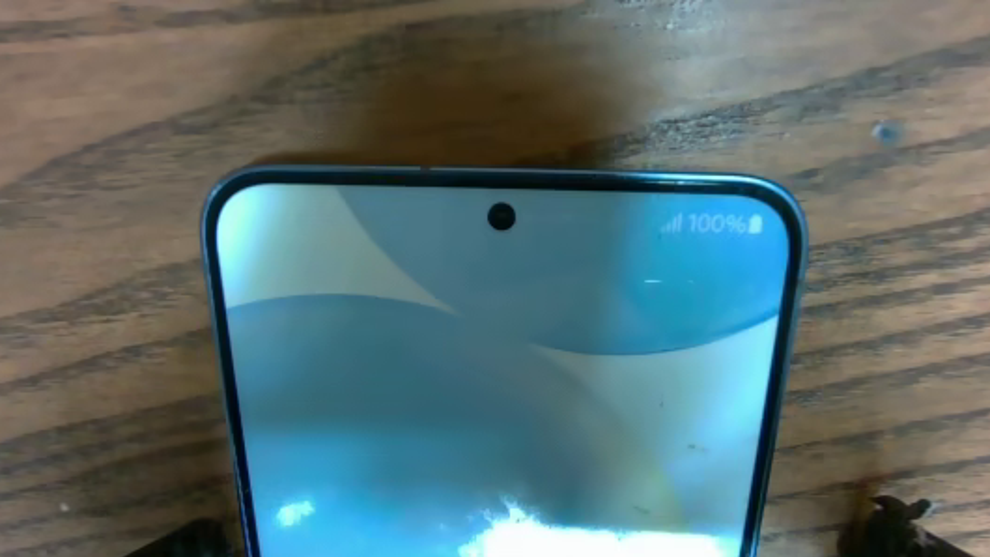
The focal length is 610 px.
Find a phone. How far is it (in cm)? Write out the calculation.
Location: (501, 333)
Edges: (228, 419), (776, 419)
Size in the image = 776 - 228 = 548 px
True size ≈ 7.5 cm
Distance from the camera = focal length * true size / size in the image = 610 * 7.5 / 548 = 8.3 cm
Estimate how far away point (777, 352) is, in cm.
8.0
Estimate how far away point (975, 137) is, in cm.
7.9
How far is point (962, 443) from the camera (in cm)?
9.4
